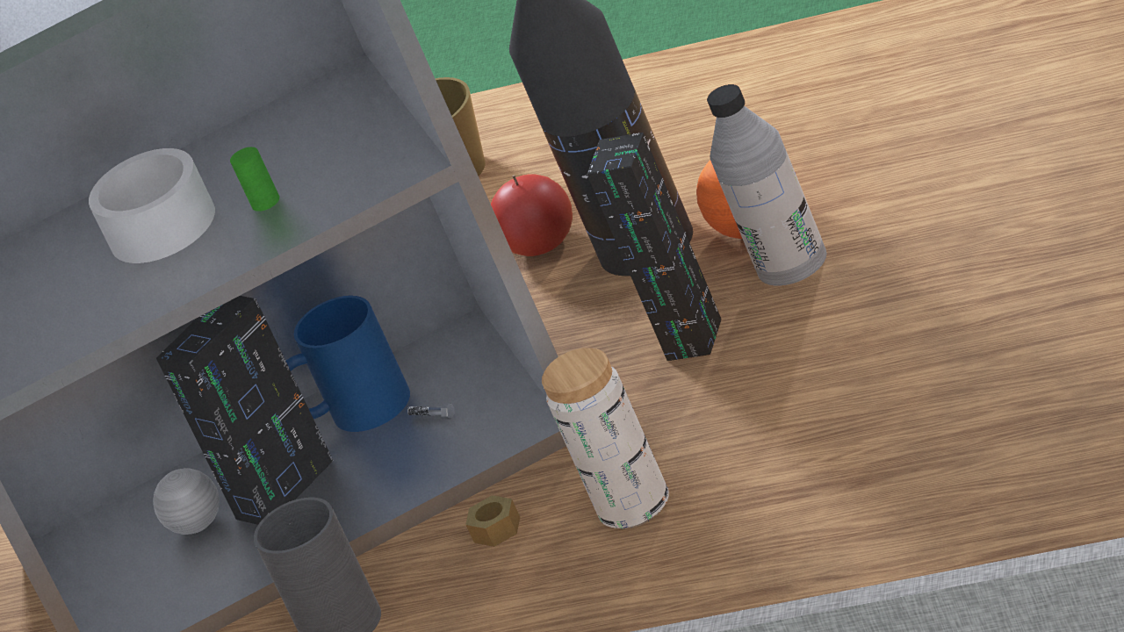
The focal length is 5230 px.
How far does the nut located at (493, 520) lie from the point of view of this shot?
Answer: 14 ft.
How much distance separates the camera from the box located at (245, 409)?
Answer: 15 ft.
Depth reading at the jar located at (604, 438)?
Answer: 14 ft.
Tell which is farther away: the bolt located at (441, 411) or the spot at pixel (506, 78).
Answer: The spot at pixel (506, 78).
